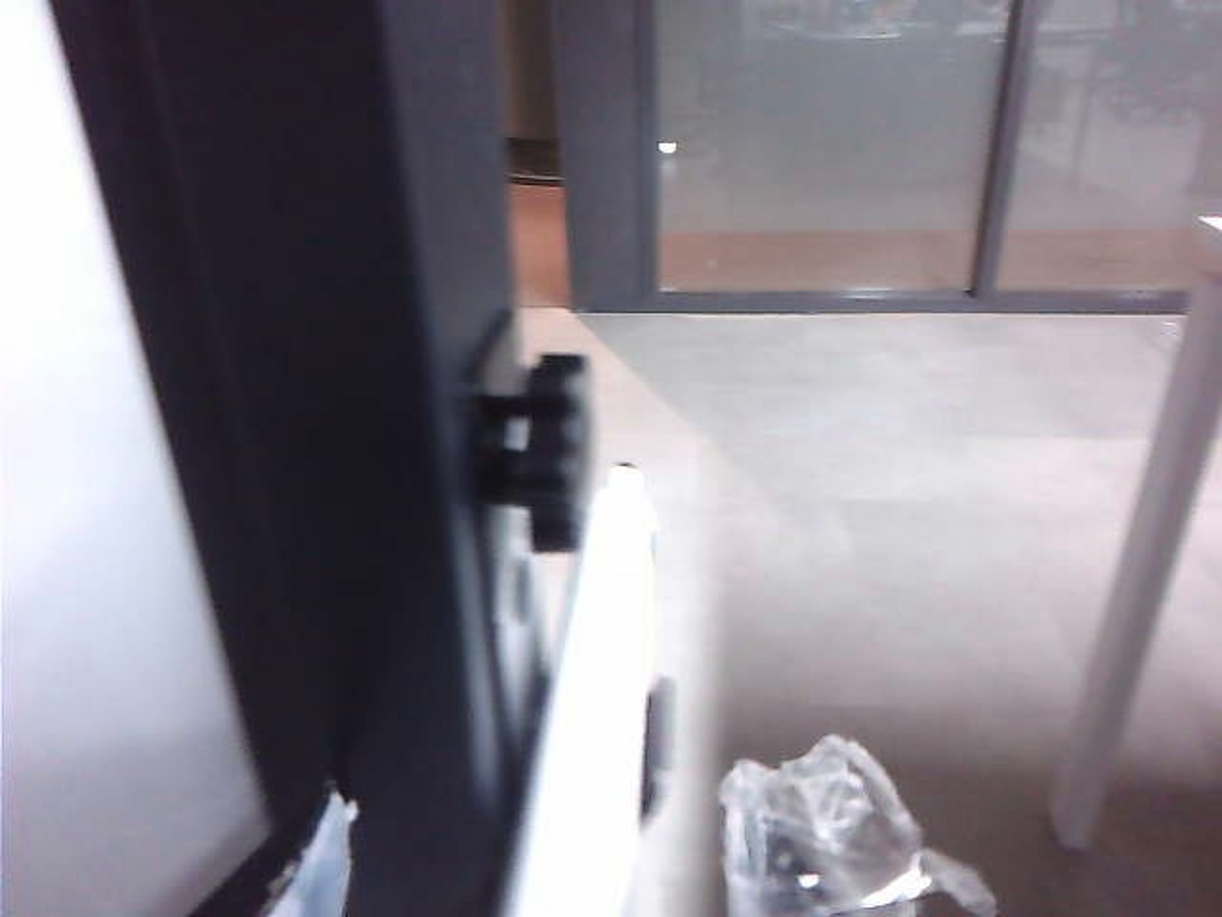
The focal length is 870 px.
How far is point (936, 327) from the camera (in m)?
2.511
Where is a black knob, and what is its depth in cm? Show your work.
Pixel: (541, 472)
Endpoints: (536, 367), (536, 549)
Span in the image = 549 - 367 = 182 px
Real span ≈ 2.1 cm
Distance from the camera = focal length * real span / span in the image = 870 * 2.1 / 182 = 10.0 cm
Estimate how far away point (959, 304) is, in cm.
250.3
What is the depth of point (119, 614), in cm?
11.5
